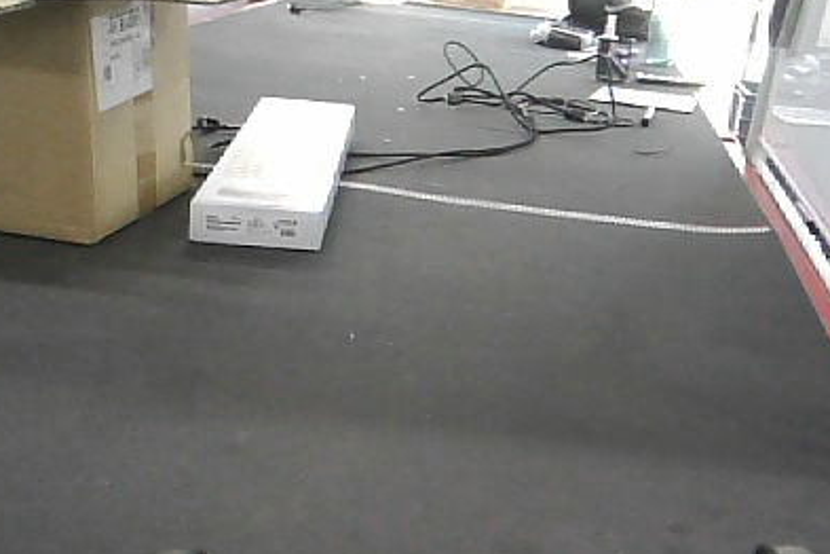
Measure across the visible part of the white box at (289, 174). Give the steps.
Actual size ≈ 14.4 cm
Opposite edges: (216, 166), (339, 180)
Apparent size = √((339 - 216)² + (180 - 166)²) = 124 px
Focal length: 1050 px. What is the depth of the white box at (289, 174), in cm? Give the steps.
Distance from the camera = focal length · actual size / apparent size = 1050 · 14.4 / 124 = 121.9 cm
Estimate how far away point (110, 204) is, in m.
1.078
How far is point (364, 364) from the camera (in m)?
0.874
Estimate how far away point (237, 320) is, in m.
0.934
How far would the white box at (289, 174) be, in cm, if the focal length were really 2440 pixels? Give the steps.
Distance from the camera = focal length · actual size / apparent size = 2440 · 14.4 / 124 = 283.4 cm
